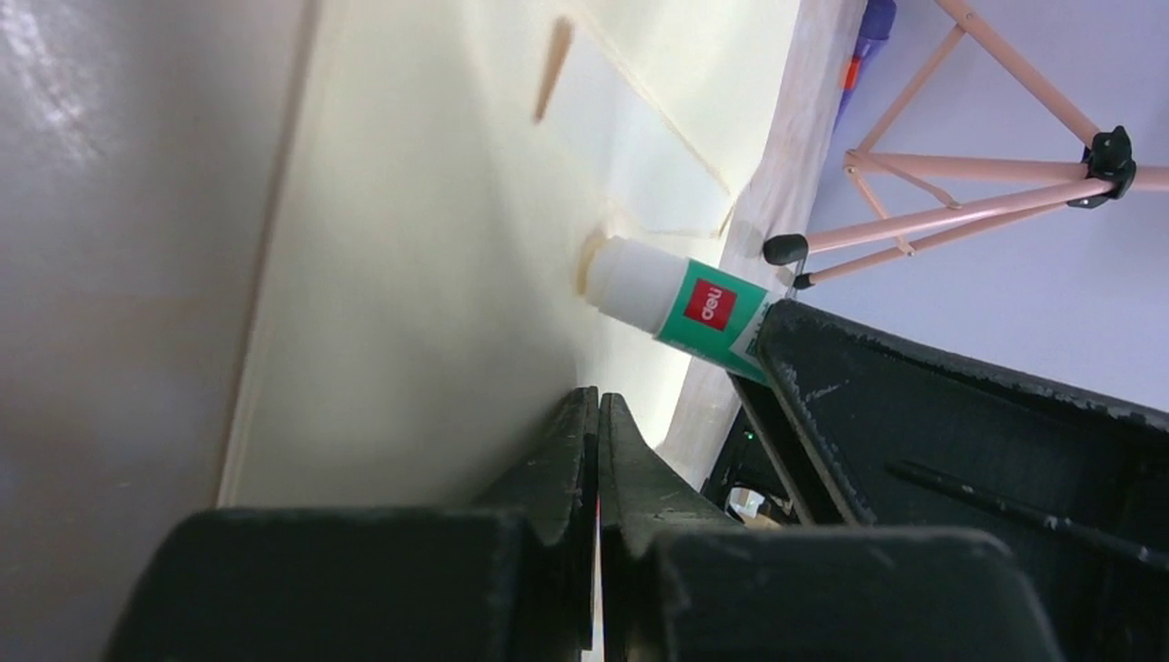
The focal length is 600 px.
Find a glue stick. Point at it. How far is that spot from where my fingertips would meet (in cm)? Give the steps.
Where the fingertips would meet: at (594, 408), depth ~ 14.9 cm
Glue stick: at (651, 288), depth ~ 12.7 cm
Ahead = object depth - fingertip depth = 12.7 - 14.9 = -2.2 cm
Right of the fingertips ~ 1.2 cm
Down from the fingertips ~ -2.8 cm
Distance = sqrt(ahead**2 + right**2 + down**2) = sqrt((-2.2)**2 + 1.2**2 + (-2.8)**2) = 3.8 cm
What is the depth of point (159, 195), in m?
0.049
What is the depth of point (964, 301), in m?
0.731
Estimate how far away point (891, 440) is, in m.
0.113
